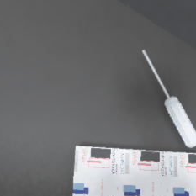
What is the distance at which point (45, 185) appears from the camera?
27.7cm

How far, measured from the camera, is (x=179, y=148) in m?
0.309

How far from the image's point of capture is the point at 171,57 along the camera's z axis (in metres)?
0.354

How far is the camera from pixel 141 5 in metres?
0.772

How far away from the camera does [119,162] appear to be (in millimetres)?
266
